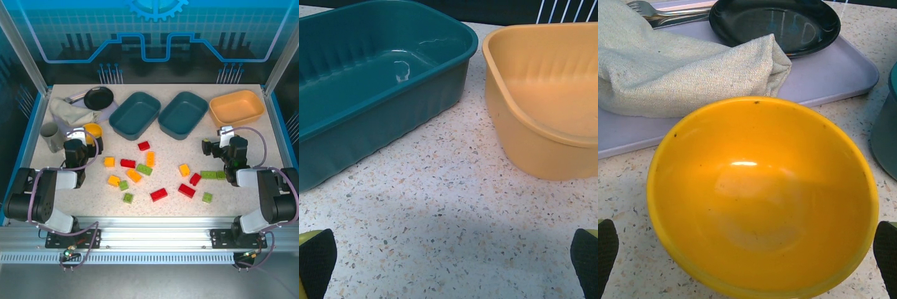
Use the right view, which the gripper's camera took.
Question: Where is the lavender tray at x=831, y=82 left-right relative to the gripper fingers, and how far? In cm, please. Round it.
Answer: right: 8

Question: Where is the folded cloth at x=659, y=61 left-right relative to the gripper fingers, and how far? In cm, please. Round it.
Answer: left: 8

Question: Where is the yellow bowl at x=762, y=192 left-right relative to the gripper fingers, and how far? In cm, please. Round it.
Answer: right: 1

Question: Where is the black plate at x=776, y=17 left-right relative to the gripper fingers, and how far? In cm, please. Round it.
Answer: right: 4

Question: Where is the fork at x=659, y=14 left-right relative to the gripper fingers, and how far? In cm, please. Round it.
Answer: left: 11

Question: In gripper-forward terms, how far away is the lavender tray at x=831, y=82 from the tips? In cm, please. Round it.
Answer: 20

